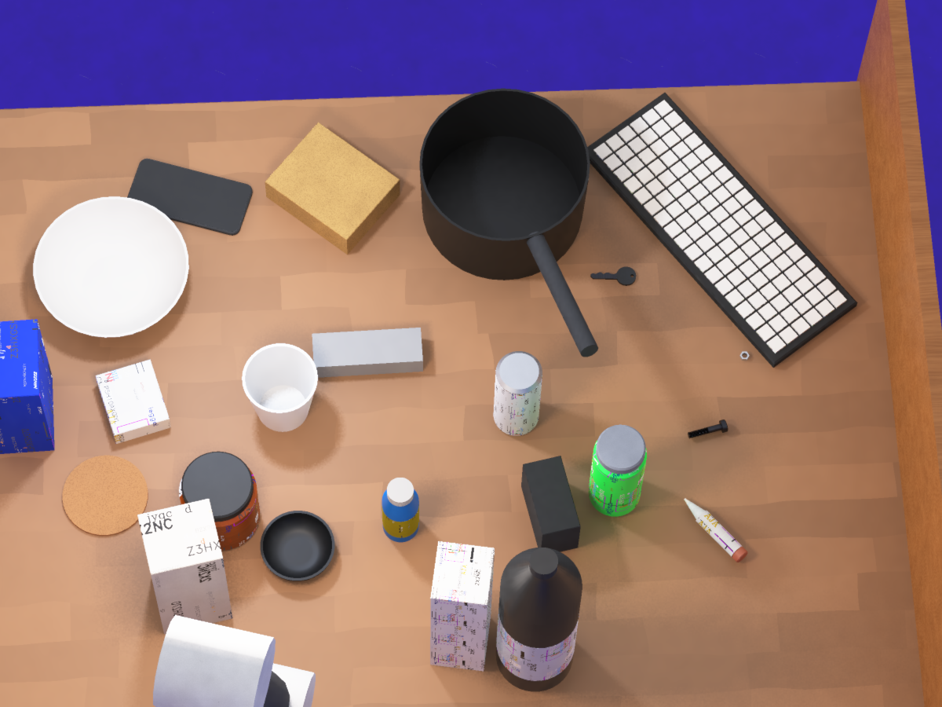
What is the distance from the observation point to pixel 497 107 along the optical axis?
12.742 feet

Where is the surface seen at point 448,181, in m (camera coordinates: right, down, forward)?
(-0.027, -0.208, 3.924)

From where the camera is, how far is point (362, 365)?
3800 mm

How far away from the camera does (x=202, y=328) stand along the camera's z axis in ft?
12.62

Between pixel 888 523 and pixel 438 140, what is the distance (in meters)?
0.70

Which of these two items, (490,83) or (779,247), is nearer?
(779,247)

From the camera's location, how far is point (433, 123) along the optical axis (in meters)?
3.83

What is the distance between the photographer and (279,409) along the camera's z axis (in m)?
3.80

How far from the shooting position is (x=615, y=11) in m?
4.91

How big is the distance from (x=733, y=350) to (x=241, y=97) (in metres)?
1.25

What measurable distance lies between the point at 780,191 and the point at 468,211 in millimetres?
379

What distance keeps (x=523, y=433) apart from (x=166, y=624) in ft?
1.55

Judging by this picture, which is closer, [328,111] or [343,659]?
[343,659]

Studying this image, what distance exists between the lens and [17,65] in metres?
4.86

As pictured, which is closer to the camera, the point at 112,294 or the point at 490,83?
the point at 112,294

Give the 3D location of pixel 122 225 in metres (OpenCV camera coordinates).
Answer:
(-0.415, -0.152, 3.874)

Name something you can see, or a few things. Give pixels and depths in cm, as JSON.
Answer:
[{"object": "cup", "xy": [280, 385], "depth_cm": 381.4}, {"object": "coaster", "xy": [104, 495], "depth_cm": 375.6}]

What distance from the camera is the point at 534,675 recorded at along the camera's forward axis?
361.9 centimetres
